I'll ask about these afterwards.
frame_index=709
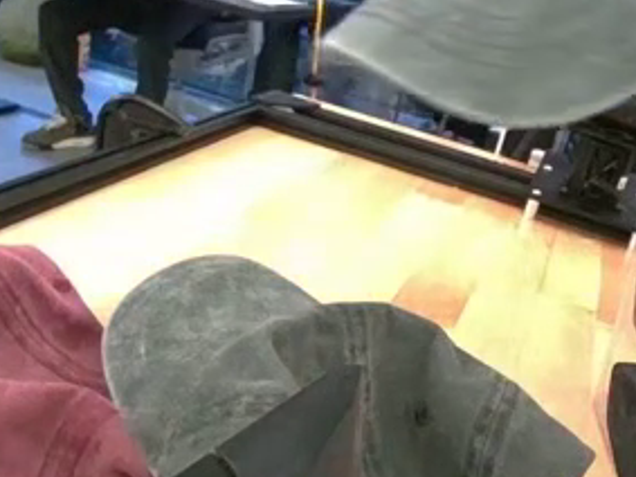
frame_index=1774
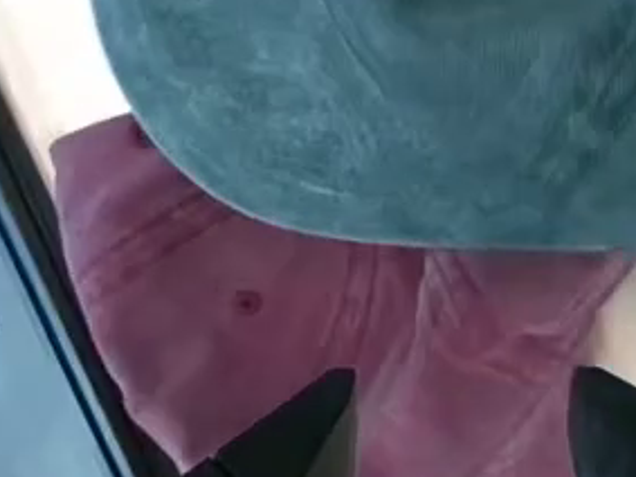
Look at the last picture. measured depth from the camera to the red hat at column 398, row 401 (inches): 6.8
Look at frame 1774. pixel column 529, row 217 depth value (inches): 5.6
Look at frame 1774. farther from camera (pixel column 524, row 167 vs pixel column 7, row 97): pixel column 7, row 97
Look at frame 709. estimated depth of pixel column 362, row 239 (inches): 23.3
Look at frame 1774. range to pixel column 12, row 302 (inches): 14.2
